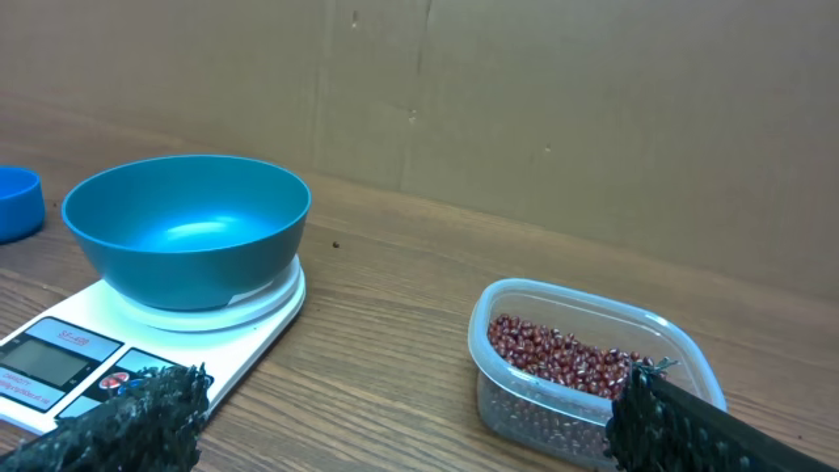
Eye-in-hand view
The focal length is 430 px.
Q: To approach the display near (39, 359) from its side facing toward the gripper, should you come in from the left or right, in the camera's view?
1) right
2) left
A: 1
Q: Is the display more or less of a hazard to an arm working on the right side of the view than to one on the left?
1) less
2) more
A: 1
